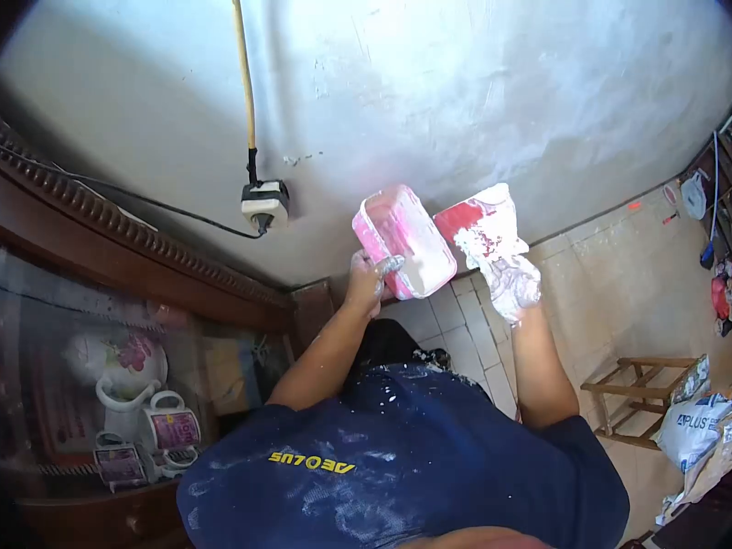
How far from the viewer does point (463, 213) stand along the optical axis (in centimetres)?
39.0

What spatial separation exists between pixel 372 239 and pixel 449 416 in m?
0.294

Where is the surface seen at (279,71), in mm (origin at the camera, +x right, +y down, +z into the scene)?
(-108, -244, 265)

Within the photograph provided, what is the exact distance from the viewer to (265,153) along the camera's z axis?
0.377 metres

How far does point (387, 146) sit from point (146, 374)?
571mm

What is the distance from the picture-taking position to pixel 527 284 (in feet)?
1.156

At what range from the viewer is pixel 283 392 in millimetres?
385

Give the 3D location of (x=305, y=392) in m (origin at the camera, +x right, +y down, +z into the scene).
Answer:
(-0.088, 0.171, 0.379)

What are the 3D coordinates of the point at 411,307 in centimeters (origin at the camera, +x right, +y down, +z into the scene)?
(22.6, 16.3, 137.6)

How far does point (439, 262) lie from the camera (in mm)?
510

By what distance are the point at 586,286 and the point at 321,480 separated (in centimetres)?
165.2

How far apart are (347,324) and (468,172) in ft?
1.422

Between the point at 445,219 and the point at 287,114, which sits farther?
the point at 445,219

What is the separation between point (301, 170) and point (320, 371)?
319 millimetres

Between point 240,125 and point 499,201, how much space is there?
360 mm

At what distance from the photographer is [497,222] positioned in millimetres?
369

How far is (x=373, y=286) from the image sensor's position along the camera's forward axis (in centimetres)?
41.8

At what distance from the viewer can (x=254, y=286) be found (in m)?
0.620

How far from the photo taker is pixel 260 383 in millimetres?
571
